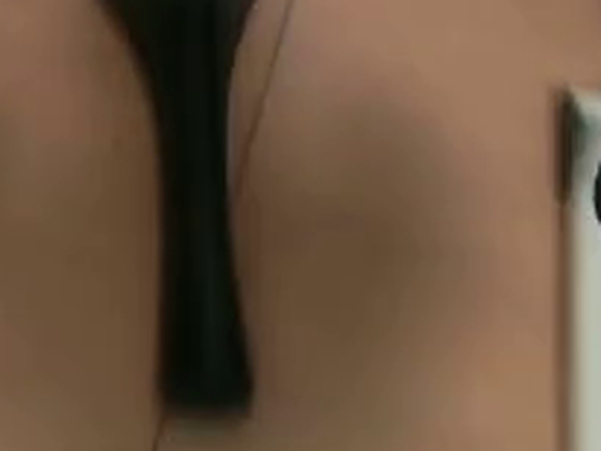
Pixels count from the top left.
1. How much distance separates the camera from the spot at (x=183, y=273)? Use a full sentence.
The distance between the lens and the spot at (x=183, y=273) is 0.218 m.
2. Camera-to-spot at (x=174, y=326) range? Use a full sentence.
The spot at (x=174, y=326) appears at a camera distance of 0.214 m.
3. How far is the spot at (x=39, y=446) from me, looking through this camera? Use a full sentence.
Relative to the camera, the spot at (x=39, y=446) sits at a depth of 0.200 m.
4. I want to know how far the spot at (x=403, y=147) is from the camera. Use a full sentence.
In this image, the depth of the spot at (x=403, y=147) is roughly 0.251 m.
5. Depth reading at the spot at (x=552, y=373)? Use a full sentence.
Measured from the camera, the spot at (x=552, y=373) is 0.228 m away.
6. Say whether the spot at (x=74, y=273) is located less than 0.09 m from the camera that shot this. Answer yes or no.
no
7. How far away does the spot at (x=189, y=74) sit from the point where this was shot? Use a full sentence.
The spot at (x=189, y=74) appears at a camera distance of 0.238 m.
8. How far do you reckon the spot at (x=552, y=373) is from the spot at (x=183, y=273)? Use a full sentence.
Between the spot at (x=552, y=373) and the spot at (x=183, y=273), the distance is 0.087 m.
